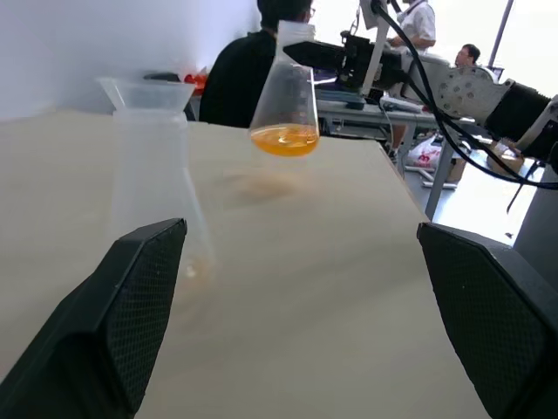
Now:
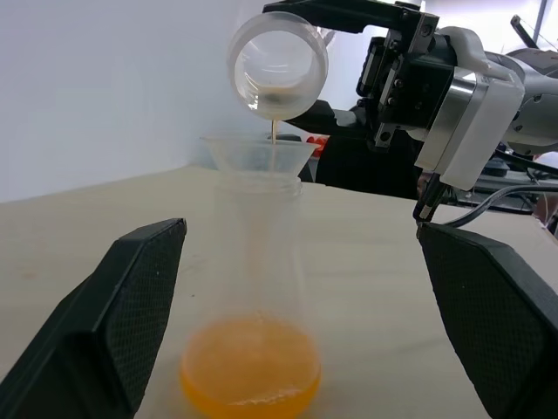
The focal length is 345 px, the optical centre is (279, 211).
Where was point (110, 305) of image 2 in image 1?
on the gripper
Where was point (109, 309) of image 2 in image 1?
on the gripper
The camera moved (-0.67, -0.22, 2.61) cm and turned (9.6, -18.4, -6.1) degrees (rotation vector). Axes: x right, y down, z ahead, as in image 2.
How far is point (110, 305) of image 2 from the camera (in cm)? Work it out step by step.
Same point in image 1: it moves with the camera, so can't triangulate
Depth by eye ≈ 5.9 cm
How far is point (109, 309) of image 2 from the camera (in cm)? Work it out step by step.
Same point in image 1: it moves with the camera, so can't triangulate
Depth by eye ≈ 5.9 cm
